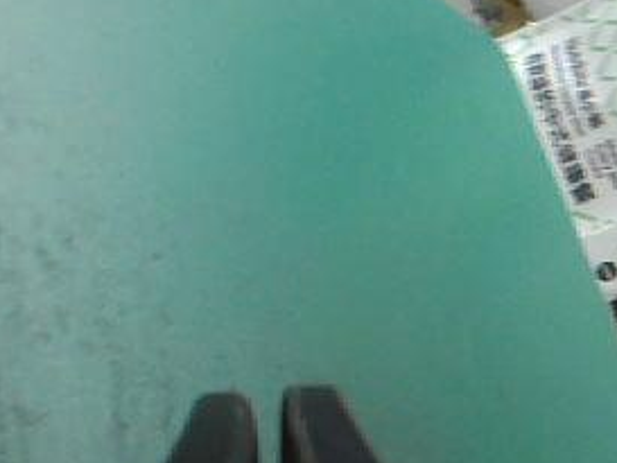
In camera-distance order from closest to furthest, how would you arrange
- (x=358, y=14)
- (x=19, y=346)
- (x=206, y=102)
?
(x=19, y=346), (x=206, y=102), (x=358, y=14)

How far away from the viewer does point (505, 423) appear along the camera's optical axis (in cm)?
64.6

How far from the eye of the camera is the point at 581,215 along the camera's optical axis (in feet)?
4.08

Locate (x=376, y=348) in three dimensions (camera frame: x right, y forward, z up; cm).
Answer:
(3.3, 55.1, -5.7)

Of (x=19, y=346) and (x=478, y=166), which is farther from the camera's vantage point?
(x=478, y=166)

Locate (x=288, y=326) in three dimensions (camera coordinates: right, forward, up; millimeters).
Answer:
(-9, 488, -41)

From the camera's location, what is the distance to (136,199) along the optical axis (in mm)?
436

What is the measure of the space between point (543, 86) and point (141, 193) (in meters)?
0.92

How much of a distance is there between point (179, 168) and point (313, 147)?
0.464 feet

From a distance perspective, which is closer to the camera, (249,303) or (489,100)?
(249,303)

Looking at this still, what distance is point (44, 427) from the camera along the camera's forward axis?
339 millimetres

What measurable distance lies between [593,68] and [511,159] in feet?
1.30

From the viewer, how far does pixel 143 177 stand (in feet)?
1.46

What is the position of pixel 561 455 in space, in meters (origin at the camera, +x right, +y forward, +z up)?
(0.154, 0.699, -0.136)

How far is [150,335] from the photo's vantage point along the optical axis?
1.325ft

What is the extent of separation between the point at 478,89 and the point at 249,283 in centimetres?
50.7

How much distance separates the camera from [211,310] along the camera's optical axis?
44.4 centimetres

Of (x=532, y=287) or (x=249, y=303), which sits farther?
(x=532, y=287)

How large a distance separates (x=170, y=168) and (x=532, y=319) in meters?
0.38

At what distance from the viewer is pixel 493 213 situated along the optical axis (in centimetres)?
81.0

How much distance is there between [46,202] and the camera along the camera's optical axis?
38.9 centimetres

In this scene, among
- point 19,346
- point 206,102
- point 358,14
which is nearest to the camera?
point 19,346

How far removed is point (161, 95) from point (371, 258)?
16.5 cm
